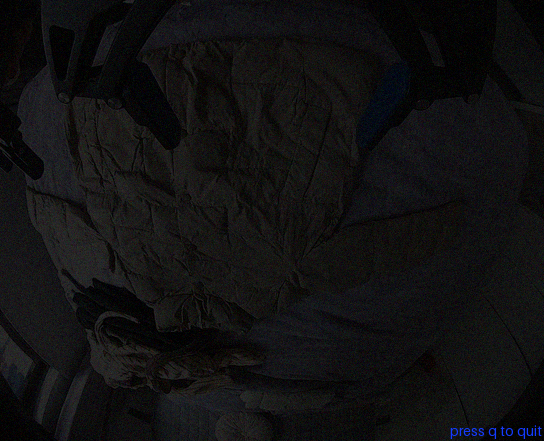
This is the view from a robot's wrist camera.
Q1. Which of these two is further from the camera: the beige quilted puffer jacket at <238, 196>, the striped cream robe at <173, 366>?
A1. The striped cream robe.

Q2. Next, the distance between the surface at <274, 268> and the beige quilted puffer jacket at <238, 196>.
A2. 6.2 in.

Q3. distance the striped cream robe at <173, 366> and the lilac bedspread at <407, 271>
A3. 27.7 in.

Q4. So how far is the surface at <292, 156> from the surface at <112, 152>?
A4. 11.8 in.

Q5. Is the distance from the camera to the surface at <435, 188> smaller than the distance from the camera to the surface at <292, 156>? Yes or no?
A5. No.

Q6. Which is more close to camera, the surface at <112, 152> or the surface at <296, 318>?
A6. The surface at <112, 152>.

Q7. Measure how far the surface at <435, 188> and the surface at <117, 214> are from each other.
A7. 25.6 in.

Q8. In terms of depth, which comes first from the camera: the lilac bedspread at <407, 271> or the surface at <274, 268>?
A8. The surface at <274, 268>.

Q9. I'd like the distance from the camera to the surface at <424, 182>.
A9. 13.3 in.

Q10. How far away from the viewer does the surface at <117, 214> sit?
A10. 12.7 in.

